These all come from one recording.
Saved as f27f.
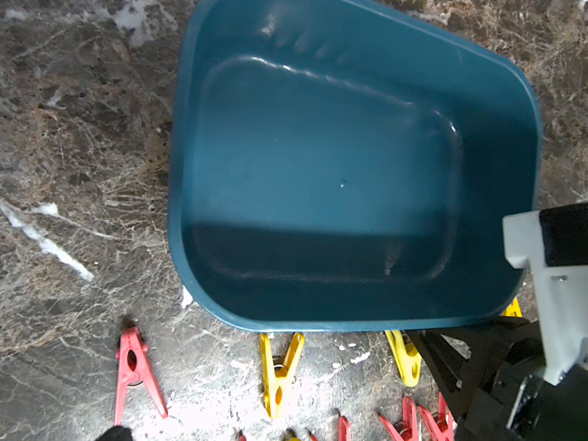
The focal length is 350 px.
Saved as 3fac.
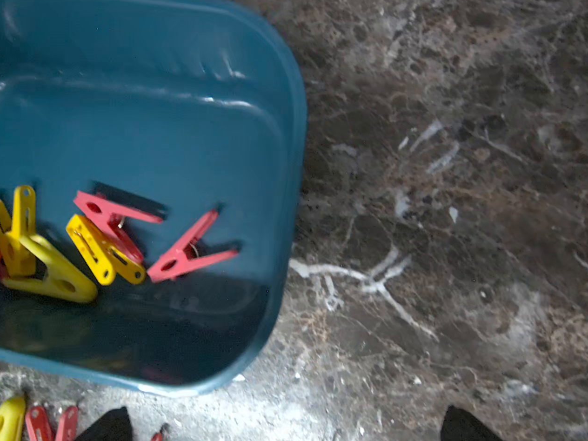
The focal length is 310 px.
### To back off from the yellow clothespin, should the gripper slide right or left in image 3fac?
right

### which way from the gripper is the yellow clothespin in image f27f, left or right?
right

